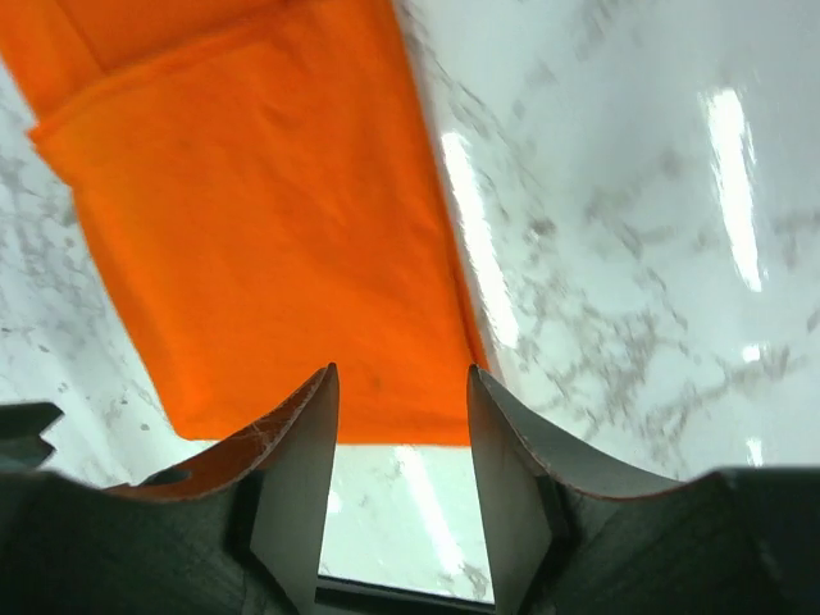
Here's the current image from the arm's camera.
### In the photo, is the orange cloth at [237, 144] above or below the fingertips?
Above

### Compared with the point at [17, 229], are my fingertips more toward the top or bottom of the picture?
Bottom

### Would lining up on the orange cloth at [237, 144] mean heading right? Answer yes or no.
No

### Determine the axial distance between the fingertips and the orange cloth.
11.2 centimeters

